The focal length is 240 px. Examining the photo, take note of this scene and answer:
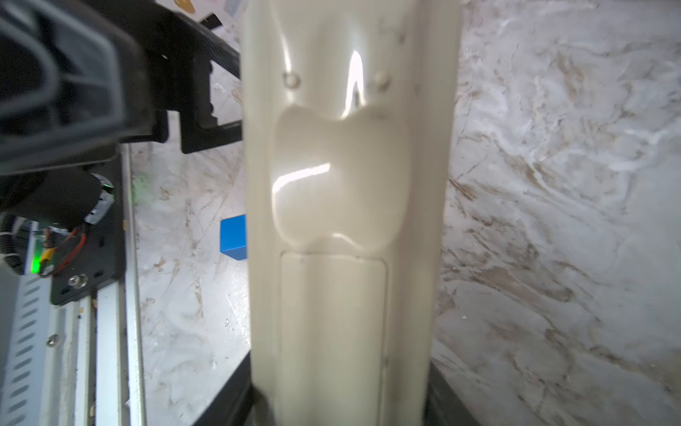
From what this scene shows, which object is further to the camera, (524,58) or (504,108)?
(524,58)

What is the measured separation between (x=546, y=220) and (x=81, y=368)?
1.431 feet

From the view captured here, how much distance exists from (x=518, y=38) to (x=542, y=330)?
0.320 m

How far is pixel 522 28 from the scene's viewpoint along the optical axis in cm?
30.6

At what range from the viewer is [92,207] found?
0.262m

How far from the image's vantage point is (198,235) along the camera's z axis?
0.835ft

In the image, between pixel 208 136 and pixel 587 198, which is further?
pixel 587 198

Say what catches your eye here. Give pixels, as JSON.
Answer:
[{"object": "remote", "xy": [346, 221]}]

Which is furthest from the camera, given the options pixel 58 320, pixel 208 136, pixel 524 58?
pixel 524 58

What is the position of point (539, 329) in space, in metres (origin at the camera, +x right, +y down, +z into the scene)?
(0.156, 0.085, 0.182)

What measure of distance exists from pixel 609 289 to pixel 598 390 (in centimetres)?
7.0

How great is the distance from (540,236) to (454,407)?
209 mm

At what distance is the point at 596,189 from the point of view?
0.708ft

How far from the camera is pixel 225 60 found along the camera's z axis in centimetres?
12.9

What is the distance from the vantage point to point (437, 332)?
190 millimetres

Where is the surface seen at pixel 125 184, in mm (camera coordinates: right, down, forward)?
(-261, -30, 297)

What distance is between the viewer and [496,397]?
0.169 metres

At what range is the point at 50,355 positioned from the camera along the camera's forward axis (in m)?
0.223
